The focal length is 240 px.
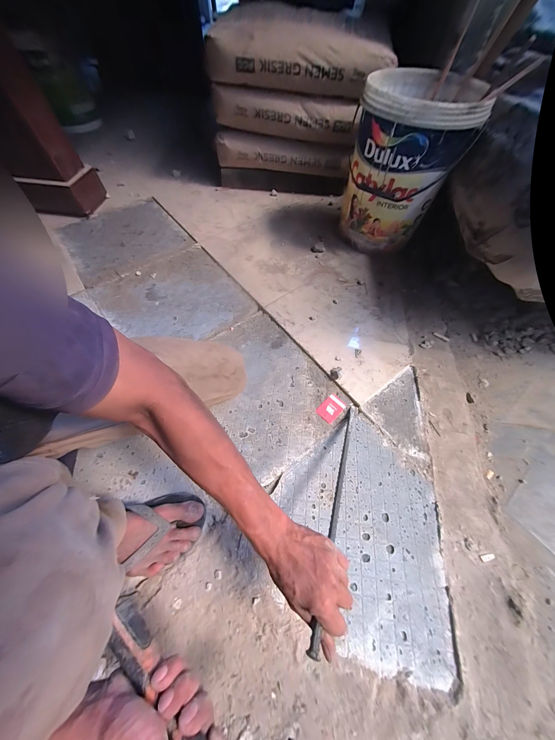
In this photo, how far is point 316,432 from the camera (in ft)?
1.791

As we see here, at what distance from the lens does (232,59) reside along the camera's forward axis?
708 millimetres

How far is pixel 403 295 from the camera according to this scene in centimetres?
74.5

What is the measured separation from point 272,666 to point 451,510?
0.418 meters

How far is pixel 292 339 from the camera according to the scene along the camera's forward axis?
666 millimetres

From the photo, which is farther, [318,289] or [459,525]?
[318,289]

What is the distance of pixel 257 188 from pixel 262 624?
4.494ft

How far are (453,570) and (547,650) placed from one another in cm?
18.2

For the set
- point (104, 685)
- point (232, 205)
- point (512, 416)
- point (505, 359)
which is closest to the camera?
point (104, 685)

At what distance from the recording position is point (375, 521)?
465mm

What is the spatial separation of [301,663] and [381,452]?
36.9 cm

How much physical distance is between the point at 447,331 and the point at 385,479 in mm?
487

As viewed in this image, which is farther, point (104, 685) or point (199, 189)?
point (199, 189)

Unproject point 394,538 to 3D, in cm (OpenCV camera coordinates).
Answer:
(22.2, 32.1, 45.1)

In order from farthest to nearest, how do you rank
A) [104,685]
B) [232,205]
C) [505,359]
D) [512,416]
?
[232,205] > [505,359] > [512,416] > [104,685]

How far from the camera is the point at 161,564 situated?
40.6 centimetres

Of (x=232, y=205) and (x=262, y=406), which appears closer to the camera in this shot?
(x=262, y=406)

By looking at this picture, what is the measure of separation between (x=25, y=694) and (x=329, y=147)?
4.065ft

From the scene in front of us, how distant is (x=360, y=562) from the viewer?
0.433 m

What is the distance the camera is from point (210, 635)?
38.4 cm

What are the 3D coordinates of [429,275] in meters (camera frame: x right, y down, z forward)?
(0.518, -0.323, 0.810)

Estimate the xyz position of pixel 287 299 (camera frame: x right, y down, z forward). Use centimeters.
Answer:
(3.0, -21.6, 73.0)

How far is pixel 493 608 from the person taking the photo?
16.28 inches
